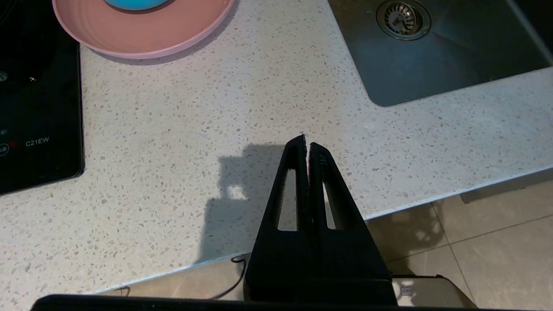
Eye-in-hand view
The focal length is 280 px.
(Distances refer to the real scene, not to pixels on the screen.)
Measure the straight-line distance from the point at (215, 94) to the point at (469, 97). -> 25.5 cm
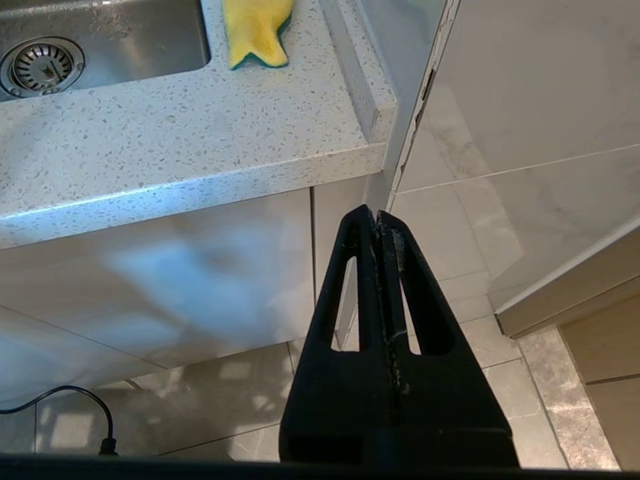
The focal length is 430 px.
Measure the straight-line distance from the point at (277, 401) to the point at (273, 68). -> 81.0 cm
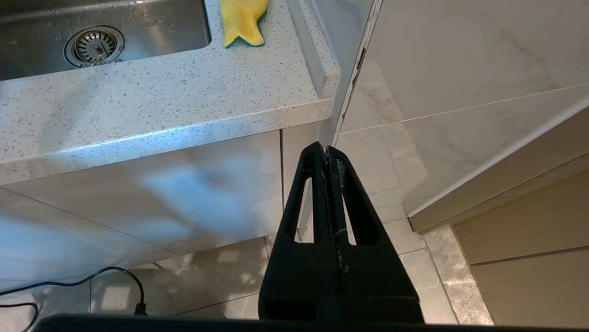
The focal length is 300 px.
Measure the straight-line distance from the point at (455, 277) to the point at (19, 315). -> 136.7 cm
